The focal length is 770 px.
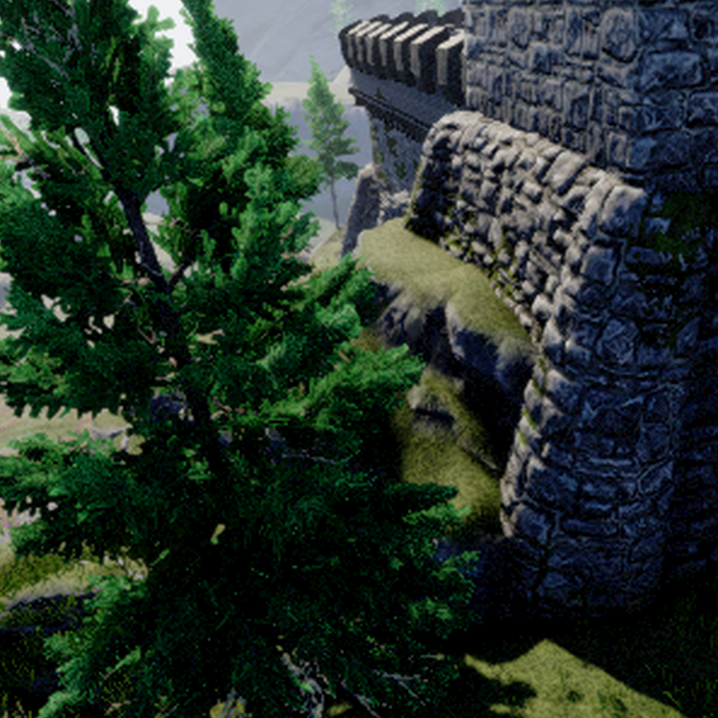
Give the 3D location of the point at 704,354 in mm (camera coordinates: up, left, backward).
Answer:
(76, -6501, -13830)

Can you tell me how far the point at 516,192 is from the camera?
55.9 ft

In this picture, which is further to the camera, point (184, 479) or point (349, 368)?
point (349, 368)

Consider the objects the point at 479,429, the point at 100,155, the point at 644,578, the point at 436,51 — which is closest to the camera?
the point at 100,155

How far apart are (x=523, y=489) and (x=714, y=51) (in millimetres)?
8179

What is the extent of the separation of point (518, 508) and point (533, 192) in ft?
21.5

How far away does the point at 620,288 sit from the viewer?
13.0 m

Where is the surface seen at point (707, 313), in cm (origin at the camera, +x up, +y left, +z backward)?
(83, -644, -1368)

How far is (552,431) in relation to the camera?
13948 millimetres

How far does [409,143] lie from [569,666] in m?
31.3

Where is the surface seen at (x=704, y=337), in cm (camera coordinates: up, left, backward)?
(39, -648, -1382)

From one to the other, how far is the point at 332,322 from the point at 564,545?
8.61 metres

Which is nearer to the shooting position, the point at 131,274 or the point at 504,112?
the point at 131,274

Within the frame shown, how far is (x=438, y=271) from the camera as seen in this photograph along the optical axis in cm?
1949

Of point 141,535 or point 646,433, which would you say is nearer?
point 141,535

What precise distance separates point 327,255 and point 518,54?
50.2 meters

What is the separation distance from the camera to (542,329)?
15.6 m

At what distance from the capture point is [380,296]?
20.2m

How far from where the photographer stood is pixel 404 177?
42304 mm

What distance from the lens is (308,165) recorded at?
1716 cm

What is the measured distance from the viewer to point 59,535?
976 centimetres

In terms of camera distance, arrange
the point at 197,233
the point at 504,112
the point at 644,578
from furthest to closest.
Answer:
1. the point at 504,112
2. the point at 644,578
3. the point at 197,233

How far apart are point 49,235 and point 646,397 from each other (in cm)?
999
